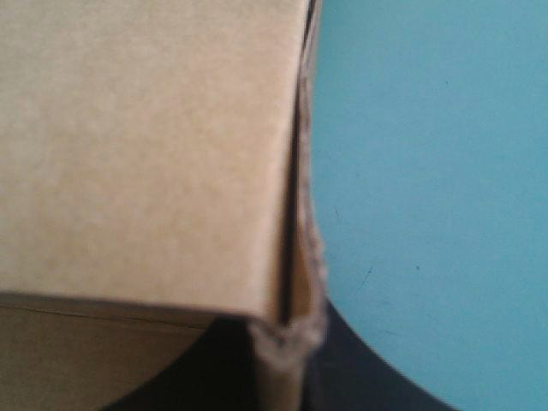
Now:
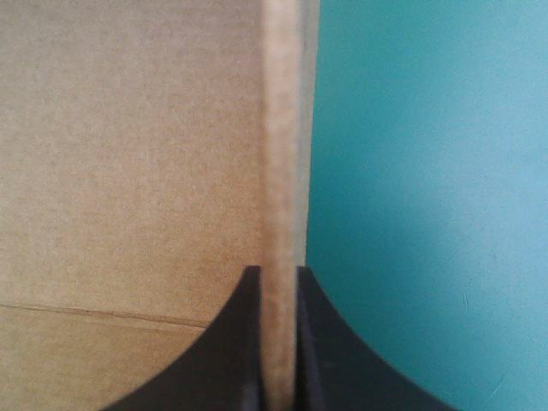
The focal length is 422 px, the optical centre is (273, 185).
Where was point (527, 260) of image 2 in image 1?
[384, 174]
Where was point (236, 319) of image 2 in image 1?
on the gripper
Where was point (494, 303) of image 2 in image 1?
[361, 211]
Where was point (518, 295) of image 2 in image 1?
[379, 203]
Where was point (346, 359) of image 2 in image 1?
on the gripper
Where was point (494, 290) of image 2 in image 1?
[361, 201]
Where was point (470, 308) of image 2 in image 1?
[342, 218]
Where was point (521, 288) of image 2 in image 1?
[382, 197]
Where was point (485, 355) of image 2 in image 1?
[357, 255]
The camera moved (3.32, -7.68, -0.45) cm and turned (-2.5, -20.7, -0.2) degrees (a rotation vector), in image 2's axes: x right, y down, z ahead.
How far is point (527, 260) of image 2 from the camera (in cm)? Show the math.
Match in image 1: (384, 174)
Lens distortion: small
Without the rotation = (384, 174) rotated by (2.5, 20.7, 0.2) degrees = (574, 152)
Parallax in y = 152 - 260 = -108 px
Pixels from centre = 152 - 185 = -33 px
Depth = (focal length * move down - pixels from centre * move ahead) / parallax = (422 * (-7.68) - (-33) * (-0.45)) / (-108) = (-3240.96 - 14.85) / (-108) = -3255.81 / (-108) = 30.1 cm
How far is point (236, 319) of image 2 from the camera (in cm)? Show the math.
Match in image 1: it moves with the camera, so can't triangulate
Depth by eye ≈ 8.9 cm
